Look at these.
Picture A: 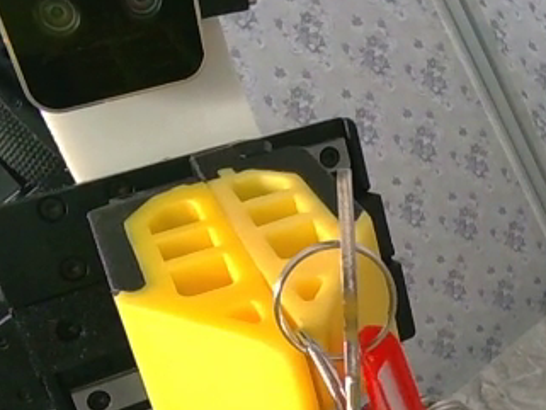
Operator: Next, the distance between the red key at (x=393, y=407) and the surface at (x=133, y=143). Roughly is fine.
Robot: distance from the red key at (x=393, y=407) to the surface at (x=133, y=143) is roughly 100 mm
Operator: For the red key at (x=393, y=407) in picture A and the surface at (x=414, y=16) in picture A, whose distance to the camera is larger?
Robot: Comparing the red key at (x=393, y=407) in picture A with the surface at (x=414, y=16) in picture A, the object at greater depth is the surface at (x=414, y=16) in picture A.
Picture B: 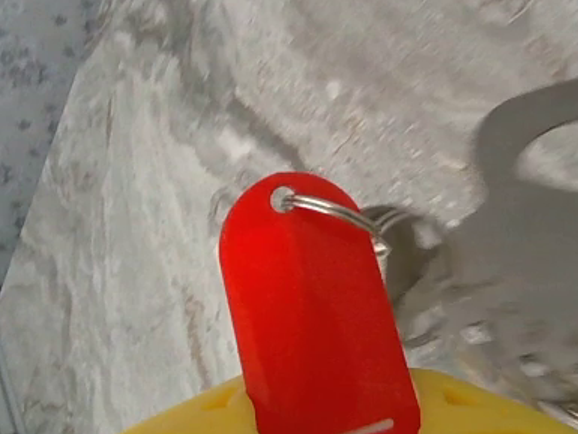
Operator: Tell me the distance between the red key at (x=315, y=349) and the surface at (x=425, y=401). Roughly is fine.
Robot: The 3D distance between the red key at (x=315, y=349) and the surface at (x=425, y=401) comes to 17 mm.
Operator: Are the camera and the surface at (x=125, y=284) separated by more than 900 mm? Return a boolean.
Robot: False
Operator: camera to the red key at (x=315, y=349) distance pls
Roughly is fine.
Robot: From the lens, the red key at (x=315, y=349) is about 80 mm away.
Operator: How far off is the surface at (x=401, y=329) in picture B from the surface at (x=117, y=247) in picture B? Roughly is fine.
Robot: distance from the surface at (x=117, y=247) in picture B to the surface at (x=401, y=329) in picture B is roughly 268 mm
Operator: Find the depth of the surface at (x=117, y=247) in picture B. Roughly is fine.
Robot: The distance between the lens and the surface at (x=117, y=247) in picture B is 438 mm.
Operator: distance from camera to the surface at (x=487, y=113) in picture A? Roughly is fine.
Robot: The camera is separated from the surface at (x=487, y=113) in picture A by 882 mm.
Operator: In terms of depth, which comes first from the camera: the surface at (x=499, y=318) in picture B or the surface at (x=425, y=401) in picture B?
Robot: The nearer to the camera, of the surface at (x=499, y=318) in picture B and the surface at (x=425, y=401) in picture B, is the surface at (x=425, y=401) in picture B.
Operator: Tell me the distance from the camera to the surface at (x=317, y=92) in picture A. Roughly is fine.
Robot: The distance from the camera to the surface at (x=317, y=92) in picture A is 820 mm.
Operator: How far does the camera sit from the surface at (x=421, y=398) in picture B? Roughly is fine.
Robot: The surface at (x=421, y=398) in picture B sits 82 mm from the camera.
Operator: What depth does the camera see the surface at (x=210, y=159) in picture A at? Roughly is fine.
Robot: The camera sees the surface at (x=210, y=159) in picture A at a depth of 166 mm.
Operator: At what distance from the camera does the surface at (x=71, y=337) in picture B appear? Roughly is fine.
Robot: The surface at (x=71, y=337) in picture B appears at a camera distance of 476 mm.
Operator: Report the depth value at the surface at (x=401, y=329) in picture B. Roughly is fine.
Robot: The surface at (x=401, y=329) in picture B sits 231 mm from the camera.
